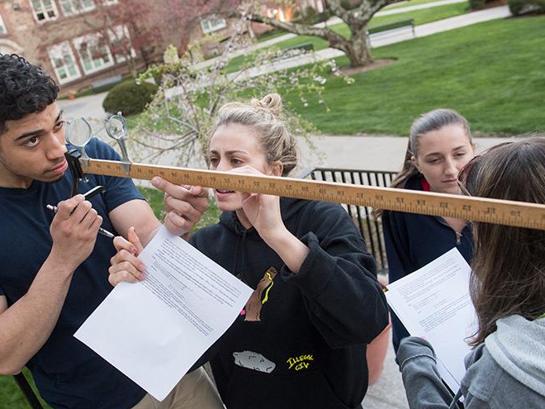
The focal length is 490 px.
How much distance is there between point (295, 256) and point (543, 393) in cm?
77

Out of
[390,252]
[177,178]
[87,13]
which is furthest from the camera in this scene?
[87,13]

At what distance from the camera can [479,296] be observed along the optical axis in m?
1.39

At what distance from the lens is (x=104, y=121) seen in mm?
2083

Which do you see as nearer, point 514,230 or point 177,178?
point 514,230

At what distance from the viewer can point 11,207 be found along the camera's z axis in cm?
186

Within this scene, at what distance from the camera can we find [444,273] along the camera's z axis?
2.03m

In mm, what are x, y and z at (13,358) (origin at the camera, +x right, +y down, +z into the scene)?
(-912, 541, 1706)

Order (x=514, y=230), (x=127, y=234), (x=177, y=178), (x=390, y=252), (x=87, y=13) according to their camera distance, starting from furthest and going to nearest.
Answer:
(x=87, y=13), (x=390, y=252), (x=127, y=234), (x=177, y=178), (x=514, y=230)

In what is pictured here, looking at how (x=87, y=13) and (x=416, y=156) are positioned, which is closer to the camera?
(x=416, y=156)

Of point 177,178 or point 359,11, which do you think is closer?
point 177,178

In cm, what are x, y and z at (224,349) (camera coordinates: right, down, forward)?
(-20, 61, 208)

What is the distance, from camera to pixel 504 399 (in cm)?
113

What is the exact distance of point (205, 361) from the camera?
6.69 feet

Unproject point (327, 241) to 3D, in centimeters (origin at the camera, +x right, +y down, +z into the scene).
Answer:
(21, 14, 189)

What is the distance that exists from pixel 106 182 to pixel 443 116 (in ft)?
5.84

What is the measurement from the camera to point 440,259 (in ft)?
6.78

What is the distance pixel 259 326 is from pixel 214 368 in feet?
1.23

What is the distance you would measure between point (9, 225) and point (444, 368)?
66.5 inches

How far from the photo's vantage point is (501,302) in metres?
1.32

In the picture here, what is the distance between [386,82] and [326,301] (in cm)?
1302

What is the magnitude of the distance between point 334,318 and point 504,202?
0.71 metres

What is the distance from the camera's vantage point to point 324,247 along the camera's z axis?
190cm
